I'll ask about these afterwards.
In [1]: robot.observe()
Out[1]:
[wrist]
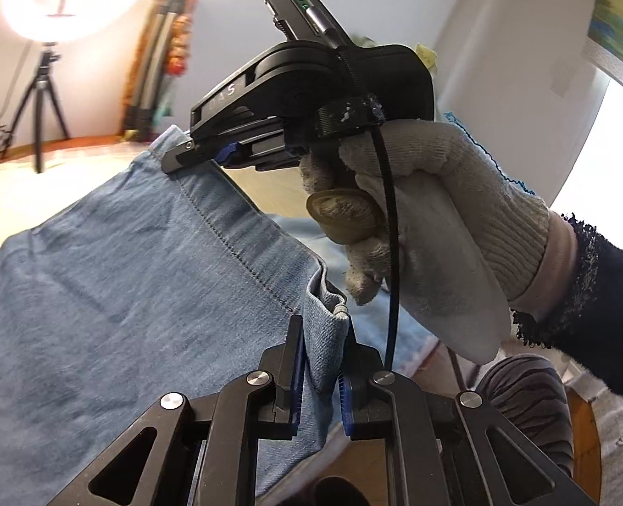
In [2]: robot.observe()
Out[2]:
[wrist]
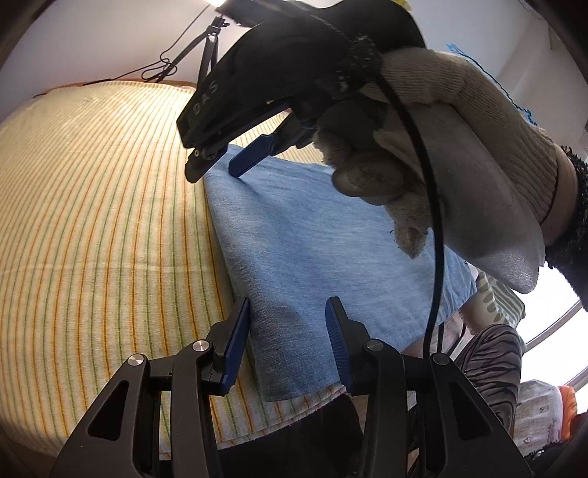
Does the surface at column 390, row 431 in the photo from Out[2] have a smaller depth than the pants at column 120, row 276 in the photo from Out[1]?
Yep
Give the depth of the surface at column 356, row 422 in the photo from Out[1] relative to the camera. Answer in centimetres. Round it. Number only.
7
